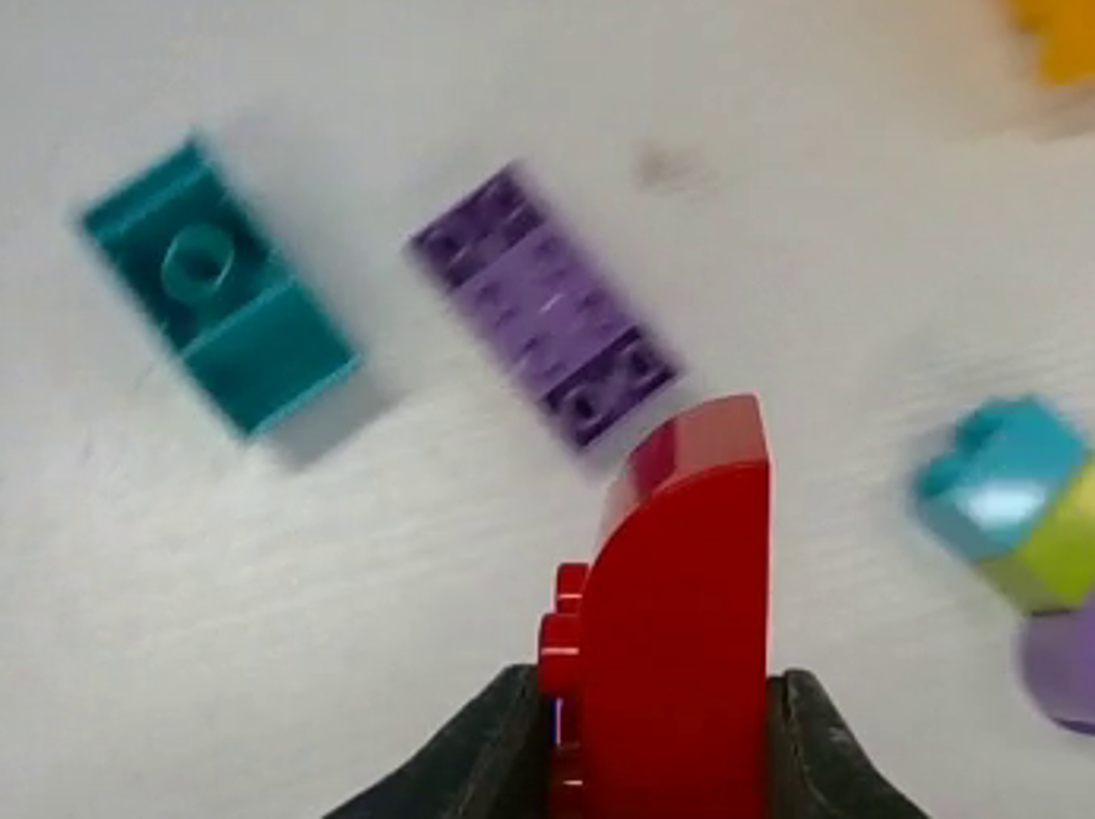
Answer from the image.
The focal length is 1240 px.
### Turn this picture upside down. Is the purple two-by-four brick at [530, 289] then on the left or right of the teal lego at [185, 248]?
left

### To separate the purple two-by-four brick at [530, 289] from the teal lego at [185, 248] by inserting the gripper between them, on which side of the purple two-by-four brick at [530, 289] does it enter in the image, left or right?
left

